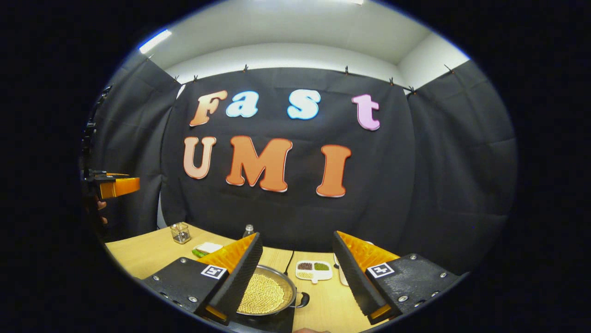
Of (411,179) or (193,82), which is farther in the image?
(193,82)

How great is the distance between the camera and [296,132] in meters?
0.770

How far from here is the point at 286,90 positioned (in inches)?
32.30

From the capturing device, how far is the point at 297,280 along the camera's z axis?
412 millimetres

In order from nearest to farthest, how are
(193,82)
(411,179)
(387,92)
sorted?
(411,179), (387,92), (193,82)

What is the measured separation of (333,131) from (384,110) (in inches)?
17.33

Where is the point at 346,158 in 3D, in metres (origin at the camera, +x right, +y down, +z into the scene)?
(0.260, -0.071, 0.752)

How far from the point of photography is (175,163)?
31.54 inches

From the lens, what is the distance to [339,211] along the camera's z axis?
0.734 meters

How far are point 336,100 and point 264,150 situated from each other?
1.818 ft

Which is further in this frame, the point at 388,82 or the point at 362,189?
the point at 388,82

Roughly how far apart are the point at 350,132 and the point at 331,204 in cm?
46.2

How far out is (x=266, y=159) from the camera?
763mm

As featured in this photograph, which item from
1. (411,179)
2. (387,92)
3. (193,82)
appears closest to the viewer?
(411,179)

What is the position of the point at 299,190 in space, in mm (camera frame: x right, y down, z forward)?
(13, 117, 753)

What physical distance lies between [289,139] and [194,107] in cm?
84.9

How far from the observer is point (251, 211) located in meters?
0.763

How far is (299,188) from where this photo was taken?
29.67 inches

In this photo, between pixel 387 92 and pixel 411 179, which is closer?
pixel 411 179

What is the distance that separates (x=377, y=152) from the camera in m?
0.747

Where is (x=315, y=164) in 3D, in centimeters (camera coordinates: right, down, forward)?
(9.4, -3.7, 75.7)

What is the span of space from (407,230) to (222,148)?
126.5 cm

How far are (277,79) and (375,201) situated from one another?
1076 millimetres
